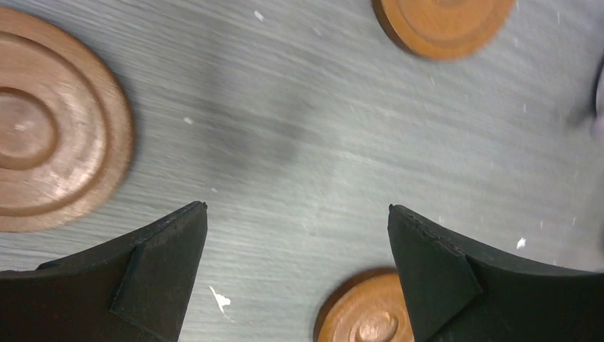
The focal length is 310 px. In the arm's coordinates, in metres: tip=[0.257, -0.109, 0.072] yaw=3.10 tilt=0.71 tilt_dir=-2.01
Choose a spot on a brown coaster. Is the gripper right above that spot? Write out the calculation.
Brown coaster: at (65, 117)
Spot straight below the gripper: (270, 180)
Error right in the picture ≈ -0.107 m
Error up in the picture ≈ 0.044 m
Picture right, in the arm's axes = (cos(yaw), sin(yaw)) = (cos(3.10), sin(3.10)) = (-0.999, 0.042)
Picture up, in the arm's axes = (-sin(yaw), cos(yaw)) = (-0.042, -0.999)
Move = error right × picture right + error up × picture up = -0.107 × (-0.999, 0.042) + 0.044 × (-0.042, -0.999) = (0.105, -0.048) m
Goal = tip + move = (0.257, -0.109) + (0.105, -0.048) = (0.362, -0.157) m
Length of the move = √(0.105² + (-0.048)²) = 0.115 m
Lined up (within 0.02 m)? 0.115 ≥ 0.02, so no
